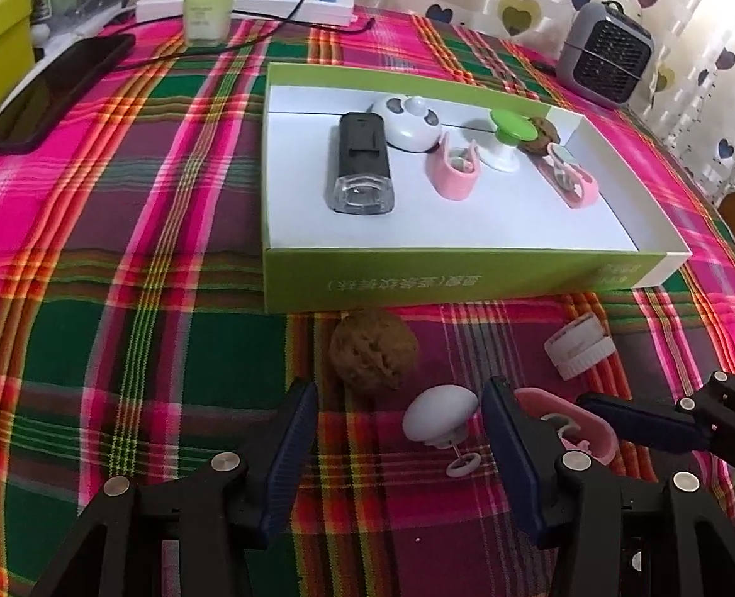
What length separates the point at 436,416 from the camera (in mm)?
112

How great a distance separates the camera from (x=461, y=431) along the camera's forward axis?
115 mm

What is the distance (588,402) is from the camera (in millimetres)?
132

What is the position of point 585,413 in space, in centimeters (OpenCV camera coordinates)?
(8.2, 4.5, 12.6)

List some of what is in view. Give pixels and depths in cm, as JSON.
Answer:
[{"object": "green tray", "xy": [463, 278], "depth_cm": 14.3}, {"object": "walnut", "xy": [373, 350], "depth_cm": 12.0}]

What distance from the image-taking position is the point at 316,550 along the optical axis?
10.0cm

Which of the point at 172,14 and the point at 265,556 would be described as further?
the point at 172,14

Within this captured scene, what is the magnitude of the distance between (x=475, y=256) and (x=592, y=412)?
0.08 m

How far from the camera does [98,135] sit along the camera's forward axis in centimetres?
18.1

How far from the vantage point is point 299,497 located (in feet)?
0.36

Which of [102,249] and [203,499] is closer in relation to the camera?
[203,499]

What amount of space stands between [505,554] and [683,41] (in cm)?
83.1

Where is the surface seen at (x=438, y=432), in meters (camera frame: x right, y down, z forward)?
(0.021, 0.041, 0.112)

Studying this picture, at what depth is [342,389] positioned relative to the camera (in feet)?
0.43

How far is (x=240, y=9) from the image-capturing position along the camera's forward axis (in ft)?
1.02

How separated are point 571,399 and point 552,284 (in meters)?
0.05

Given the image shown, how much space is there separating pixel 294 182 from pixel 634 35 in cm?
45.6
